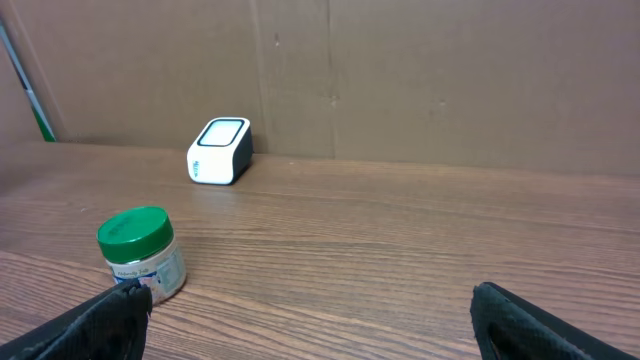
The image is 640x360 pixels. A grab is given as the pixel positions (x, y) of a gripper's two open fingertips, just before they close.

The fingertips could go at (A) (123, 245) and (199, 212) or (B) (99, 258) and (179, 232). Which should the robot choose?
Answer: B

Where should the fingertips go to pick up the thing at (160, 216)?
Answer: [[95, 266], [184, 232]]

